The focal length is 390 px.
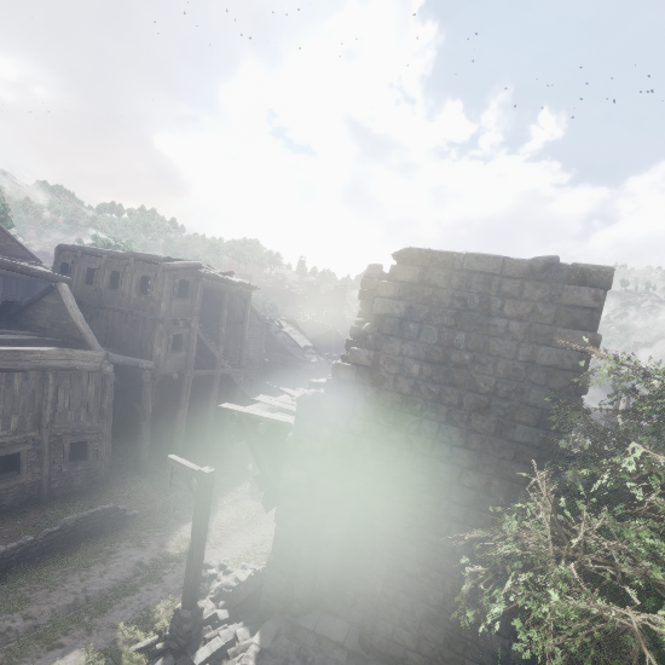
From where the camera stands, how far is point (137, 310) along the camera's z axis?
64.2 feet

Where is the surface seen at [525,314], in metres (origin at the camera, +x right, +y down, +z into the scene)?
(3.94, -0.33, 8.05)

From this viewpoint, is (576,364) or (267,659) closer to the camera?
(576,364)

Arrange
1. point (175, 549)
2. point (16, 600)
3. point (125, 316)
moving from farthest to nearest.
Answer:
point (125, 316) → point (175, 549) → point (16, 600)

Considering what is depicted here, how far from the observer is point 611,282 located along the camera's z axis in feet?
24.8

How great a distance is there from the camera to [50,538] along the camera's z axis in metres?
11.8

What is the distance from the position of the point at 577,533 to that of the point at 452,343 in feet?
16.1

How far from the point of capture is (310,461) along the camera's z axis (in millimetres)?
9611

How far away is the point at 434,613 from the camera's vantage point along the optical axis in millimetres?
8542

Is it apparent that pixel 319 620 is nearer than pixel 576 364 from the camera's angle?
No

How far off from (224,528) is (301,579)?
21.9 feet

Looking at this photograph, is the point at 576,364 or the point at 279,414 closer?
the point at 576,364

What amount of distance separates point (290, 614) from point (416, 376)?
23.1 feet

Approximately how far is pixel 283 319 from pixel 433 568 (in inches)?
1172

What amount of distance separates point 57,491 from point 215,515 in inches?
248

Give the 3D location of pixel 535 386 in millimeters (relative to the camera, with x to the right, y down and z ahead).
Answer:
(4129, 1123, 7960)

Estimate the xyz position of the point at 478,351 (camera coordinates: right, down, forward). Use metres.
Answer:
(3.11, 0.43, 8.34)

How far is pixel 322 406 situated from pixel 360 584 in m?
6.37

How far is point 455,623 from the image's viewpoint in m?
8.39

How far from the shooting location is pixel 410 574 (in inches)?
344

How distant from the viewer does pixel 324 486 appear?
9.47 metres

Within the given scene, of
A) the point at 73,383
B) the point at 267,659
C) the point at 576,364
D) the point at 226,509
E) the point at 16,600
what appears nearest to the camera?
the point at 576,364

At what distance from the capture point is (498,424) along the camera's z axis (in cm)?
818
